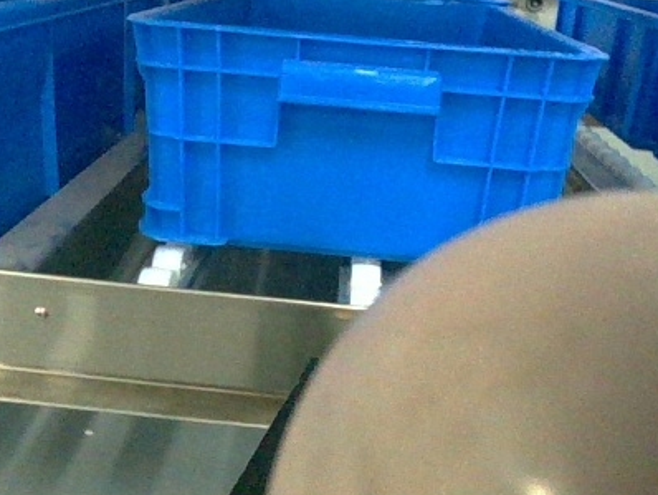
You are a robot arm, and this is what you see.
Input: What distance separates point (519, 313) from the camera (metres)?
Output: 0.07
Input: What distance separates the tray at (364, 163) from the camera (metres)?
Output: 0.47
Input: What distance separates point (480, 121) from the camera (metres)?
Output: 0.45
Input: What distance separates point (52, 171) from the camera (metres)?
Output: 0.52
Input: What distance separates point (283, 95) from the camera (metres)?
Output: 0.43
Input: What distance separates point (511, 93) from the camera (metres)?
Output: 0.43
Input: Say the depth of point (407, 446). Use metres.
Output: 0.07
Input: Say the depth of point (417, 249). Use metres.
Output: 0.50
